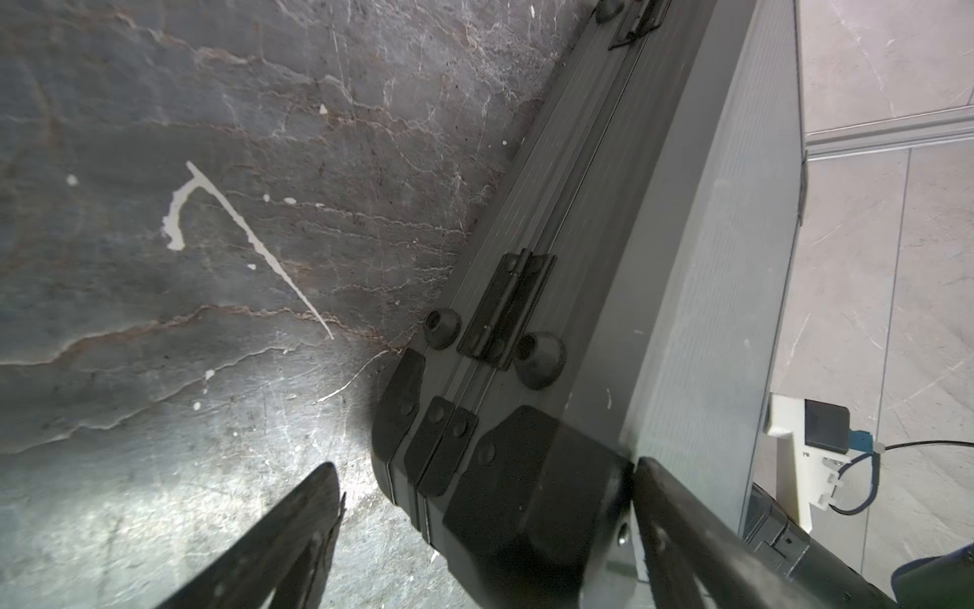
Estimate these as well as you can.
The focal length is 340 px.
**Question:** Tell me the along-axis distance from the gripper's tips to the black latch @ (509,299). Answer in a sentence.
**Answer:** The fingertips would draw even with the black latch @ (509,299) after a forward move of 1.9 inches.

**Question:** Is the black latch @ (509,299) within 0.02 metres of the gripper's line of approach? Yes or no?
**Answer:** no

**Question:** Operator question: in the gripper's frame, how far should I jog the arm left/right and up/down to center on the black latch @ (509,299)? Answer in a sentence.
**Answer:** To line the gripper up with the black latch @ (509,299) in its own frame, it should move 0.3 inches to the right and 1.2 inches up.

